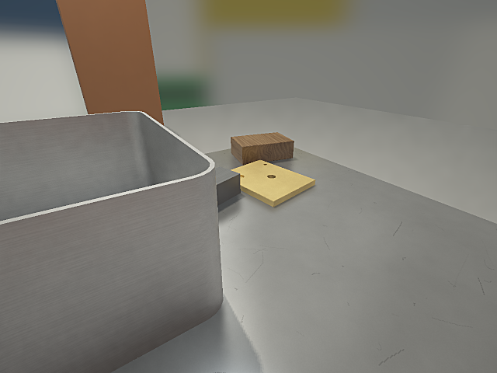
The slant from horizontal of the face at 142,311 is 90 deg.
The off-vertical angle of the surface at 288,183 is 90 deg.
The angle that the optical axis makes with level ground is 27 deg.
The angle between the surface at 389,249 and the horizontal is 0 deg.
